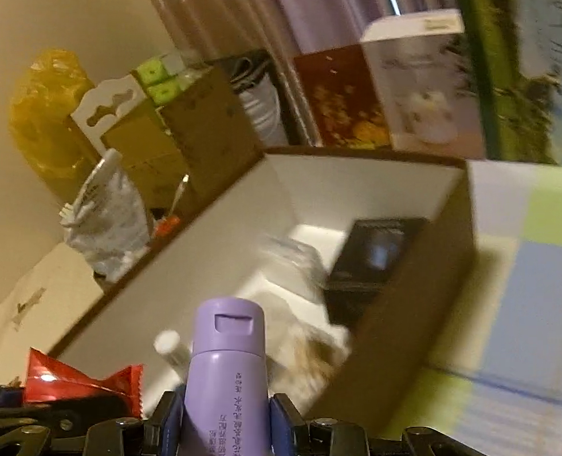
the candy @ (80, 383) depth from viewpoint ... 6.9 inches.
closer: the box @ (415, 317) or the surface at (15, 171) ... The box @ (415, 317).
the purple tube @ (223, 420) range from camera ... 4.6 inches.
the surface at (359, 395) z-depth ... 9.7 inches.
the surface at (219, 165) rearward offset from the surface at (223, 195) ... 33.2 inches.
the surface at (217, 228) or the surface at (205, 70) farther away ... The surface at (205, 70).
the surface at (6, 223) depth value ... 54.7 inches.
